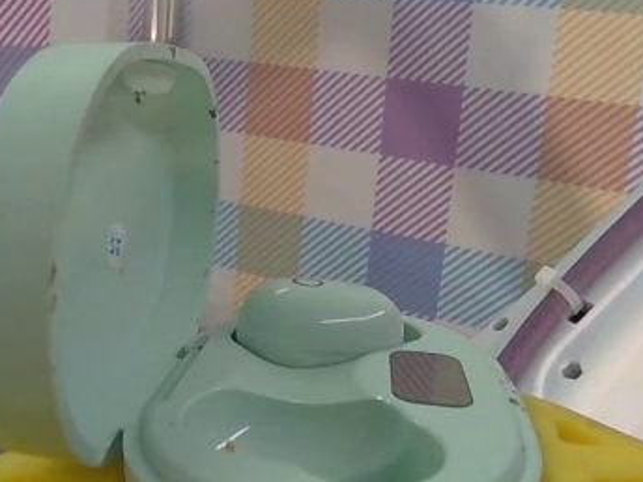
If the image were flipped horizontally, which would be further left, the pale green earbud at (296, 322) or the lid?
The pale green earbud.
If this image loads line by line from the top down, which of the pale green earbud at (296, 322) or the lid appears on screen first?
The lid.
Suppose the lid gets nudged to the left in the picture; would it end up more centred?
No.
